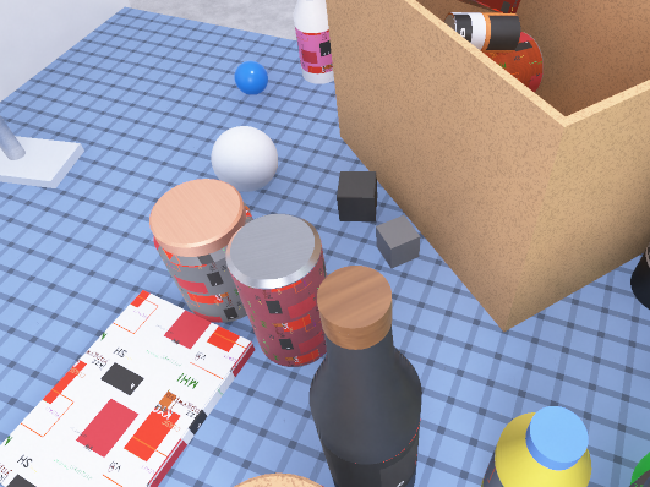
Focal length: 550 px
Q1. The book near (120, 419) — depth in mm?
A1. 432 millimetres

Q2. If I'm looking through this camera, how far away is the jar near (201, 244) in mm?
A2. 410 millimetres

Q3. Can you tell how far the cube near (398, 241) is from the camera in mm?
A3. 491 millimetres

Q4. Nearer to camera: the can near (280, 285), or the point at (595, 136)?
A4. the point at (595, 136)

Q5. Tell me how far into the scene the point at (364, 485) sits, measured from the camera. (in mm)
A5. 320 millimetres

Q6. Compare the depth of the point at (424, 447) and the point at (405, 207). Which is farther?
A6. the point at (405, 207)

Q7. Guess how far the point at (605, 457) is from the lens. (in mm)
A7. 383 millimetres

